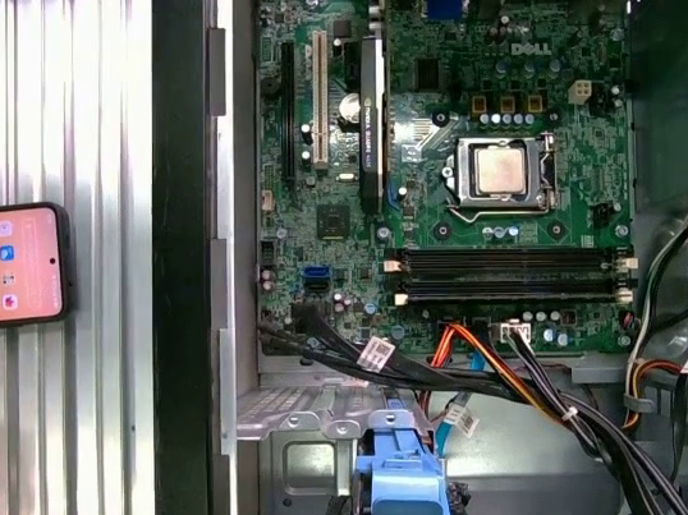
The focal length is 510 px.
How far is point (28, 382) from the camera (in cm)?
34.4
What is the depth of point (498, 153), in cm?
32.7
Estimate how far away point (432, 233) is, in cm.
32.9
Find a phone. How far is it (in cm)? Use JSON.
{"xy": [13, 248], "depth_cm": 33.2}
